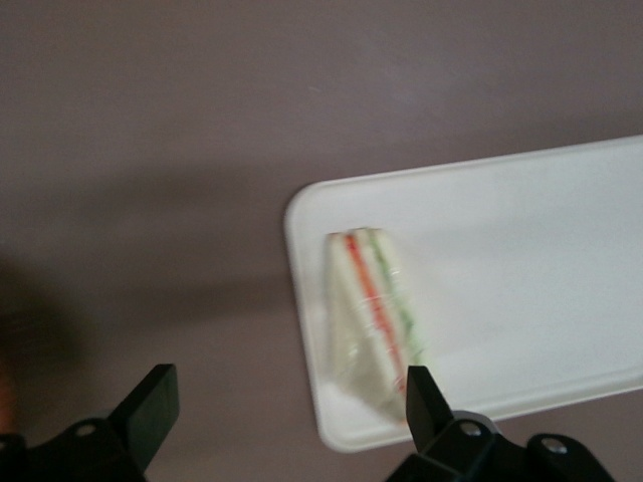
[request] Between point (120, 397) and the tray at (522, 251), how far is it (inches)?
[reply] 15.2 in
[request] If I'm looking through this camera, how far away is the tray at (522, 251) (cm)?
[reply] 35.7 cm
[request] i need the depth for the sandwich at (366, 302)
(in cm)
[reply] 29.9 cm
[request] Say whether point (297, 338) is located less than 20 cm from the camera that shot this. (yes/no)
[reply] no
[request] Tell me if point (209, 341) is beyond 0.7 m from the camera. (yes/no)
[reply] no
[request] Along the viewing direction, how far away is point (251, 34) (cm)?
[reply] 28.2 cm
